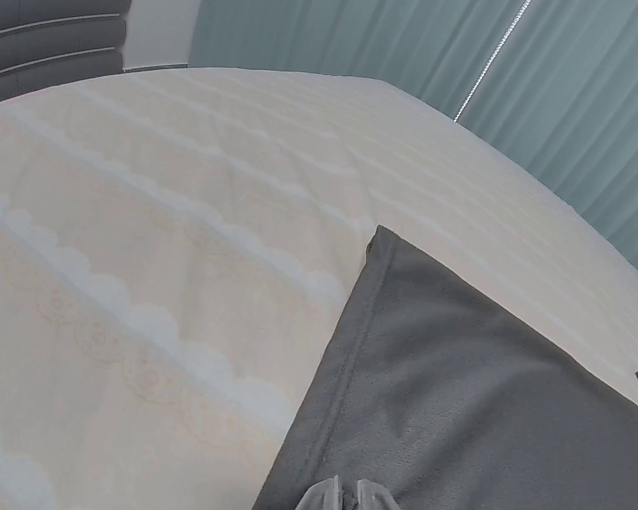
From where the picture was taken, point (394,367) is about 5.4 inches away.
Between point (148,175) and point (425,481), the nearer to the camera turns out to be point (425,481).
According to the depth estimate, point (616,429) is 6.2 inches from the camera.
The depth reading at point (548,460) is 4.8 inches.
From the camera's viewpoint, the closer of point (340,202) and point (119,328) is point (119,328).
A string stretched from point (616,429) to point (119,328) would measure 13.9 inches.
